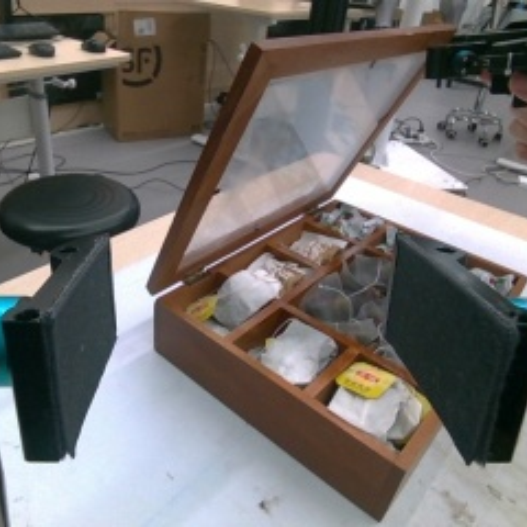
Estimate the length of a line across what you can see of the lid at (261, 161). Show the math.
Physical size: about 20.5 cm
Opposite edges: (171, 284), (358, 32)
Size in pixels = sqrt((358 - 171)^2 + (284 - 32)^2) = 314 px
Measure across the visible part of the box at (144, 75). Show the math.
Physical size: about 53.8 cm
Opposite edges: (104, 74), (202, 78)
Size in pixels = sqrt((202 - 104)^2 + (78 - 74)^2) = 98 px
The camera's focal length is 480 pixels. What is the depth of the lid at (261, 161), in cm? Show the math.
Distance = focal length * physical size / size in pixels = 480 * 20.5 / 314 = 31.3 cm
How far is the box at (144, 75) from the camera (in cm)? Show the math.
Distance = focal length * physical size / size in pixels = 480 * 53.8 / 98 = 263.5 cm
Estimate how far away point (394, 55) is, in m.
0.337
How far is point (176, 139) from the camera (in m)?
2.731
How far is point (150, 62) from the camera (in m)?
2.457
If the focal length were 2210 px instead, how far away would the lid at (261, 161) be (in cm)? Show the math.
Distance = focal length * physical size / size in pixels = 2210 * 20.5 / 314 = 144.3 cm
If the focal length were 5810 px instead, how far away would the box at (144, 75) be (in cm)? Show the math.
Distance = focal length * physical size / size in pixels = 5810 * 53.8 / 98 = 3189.6 cm
